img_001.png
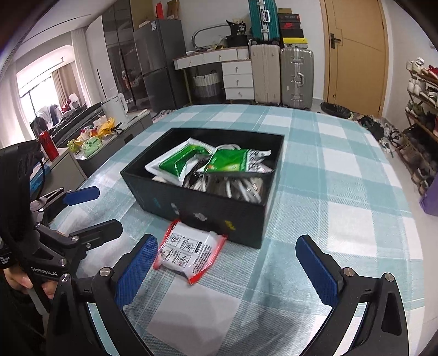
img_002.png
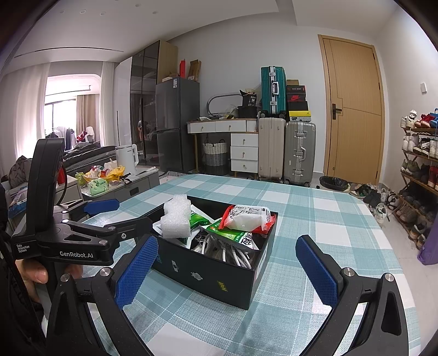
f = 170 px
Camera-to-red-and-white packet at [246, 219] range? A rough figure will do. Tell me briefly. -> The depth is 19 cm.
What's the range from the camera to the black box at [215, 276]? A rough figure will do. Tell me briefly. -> The depth is 16 cm.
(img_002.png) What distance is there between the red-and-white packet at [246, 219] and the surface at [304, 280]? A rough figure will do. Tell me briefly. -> My estimate is 13 cm.
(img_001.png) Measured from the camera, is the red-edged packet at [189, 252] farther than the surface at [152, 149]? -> no
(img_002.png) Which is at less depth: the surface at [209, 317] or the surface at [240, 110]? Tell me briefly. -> The surface at [209, 317] is nearer.
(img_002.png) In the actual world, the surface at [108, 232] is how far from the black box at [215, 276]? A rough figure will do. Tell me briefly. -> Roughly 11 cm.
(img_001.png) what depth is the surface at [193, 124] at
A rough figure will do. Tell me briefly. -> Around 44 cm.
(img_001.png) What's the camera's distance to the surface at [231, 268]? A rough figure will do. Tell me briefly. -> Estimated at 16 cm.
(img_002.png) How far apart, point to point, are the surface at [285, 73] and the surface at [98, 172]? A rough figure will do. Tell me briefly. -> I'd say 236 cm.
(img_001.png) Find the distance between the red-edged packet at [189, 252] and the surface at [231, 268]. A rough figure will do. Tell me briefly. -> Roughly 5 cm in a straight line.
